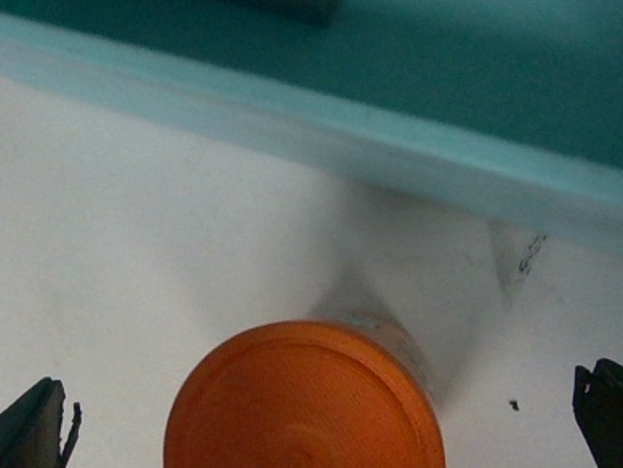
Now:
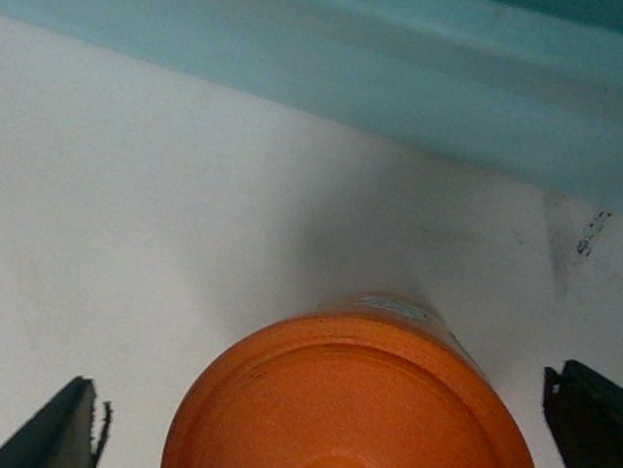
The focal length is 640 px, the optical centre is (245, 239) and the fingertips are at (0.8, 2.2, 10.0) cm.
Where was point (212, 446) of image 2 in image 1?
[202, 421]
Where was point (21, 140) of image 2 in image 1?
[45, 191]
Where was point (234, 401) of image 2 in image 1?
[219, 387]
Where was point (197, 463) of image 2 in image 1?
[191, 434]
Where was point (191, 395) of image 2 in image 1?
[184, 383]
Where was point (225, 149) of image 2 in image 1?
[217, 193]
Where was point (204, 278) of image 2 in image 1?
[200, 299]
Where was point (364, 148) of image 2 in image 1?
[335, 189]
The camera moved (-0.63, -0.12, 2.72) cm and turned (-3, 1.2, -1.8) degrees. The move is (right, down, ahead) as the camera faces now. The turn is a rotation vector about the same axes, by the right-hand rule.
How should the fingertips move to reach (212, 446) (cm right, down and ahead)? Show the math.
In image 1: (202, 421)
Lens distortion: small
Corrected for the turn = (202, 421) rotated by (3, -1.2, 1.8) degrees = (184, 384)
Disparity in y = 384 − 446 = -62 px
Pixels from centre = 384 − 239 = 145 px
Depth = (focal length × move down − pixels from centre × move ahead) / disparity = (640 × (-0.12) − 145 × 2.72) / (-62) = (-76.8 − 394.4) / (-62) = -471.2 / (-62) = 7.6 cm
Right of the camera = (x − centre x) × depth / focal length = (212 − 245) × 7.6 / 640 = -0.4 cm
Down from the camera = (y − centre y) × depth / focal length = (446 − 239) × 7.6 / 640 = 2.5 cm
Offset = (right, down, depth) − fingertips = (-0.4, 2.5, 7.6) − (0.8, 2.2, 10.0) = (-1.2, 0.3, -2.4) cm
Between the fingers? maybe
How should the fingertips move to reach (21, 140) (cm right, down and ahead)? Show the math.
In image 1: (45, 191)
Lens distortion: small
Corrected for the turn = (45, 191) rotated by (3, -1.2, 1.8) degrees = (31, 150)
Disparity in x = 31 − 21 = 10 px
Pixels from centre = 31 − 245 = -214 px
Depth = (focal length × move right − pixels from centre × move ahead) / disparity = (640 × (-0.63) − (-214) × 2.72) / 10 = (-403.2 − (-582.08)) / 10 = 178.88 / 10 = 17.9 cm
Right of the camera = (x − centre x) × depth / focal length = (21 − 245) × 17.9 / 640 = -6.3 cm
Down from the camera = (y − centre y) × depth / focal length = (140 − 239) × 17.9 / 640 = -2.8 cm
Offset = (right, down, depth) − fingertips = (-6.3, -2.8, 17.9) − (0.8, 2.2, 10.0) = (-7.1, -5.0, 7.9) cm
Between the fingers? no
